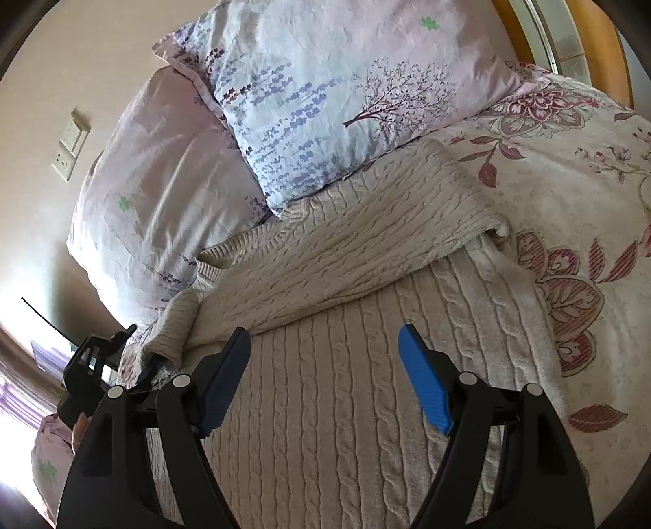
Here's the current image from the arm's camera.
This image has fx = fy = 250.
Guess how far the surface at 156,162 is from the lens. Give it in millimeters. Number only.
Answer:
287
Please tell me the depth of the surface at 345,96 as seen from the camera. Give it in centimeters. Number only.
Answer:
23.1
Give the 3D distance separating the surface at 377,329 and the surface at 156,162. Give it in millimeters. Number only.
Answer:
368
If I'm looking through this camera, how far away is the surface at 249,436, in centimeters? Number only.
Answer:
15.4
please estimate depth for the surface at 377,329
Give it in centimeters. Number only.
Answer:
15.2
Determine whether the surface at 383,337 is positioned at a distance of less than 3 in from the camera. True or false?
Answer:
false
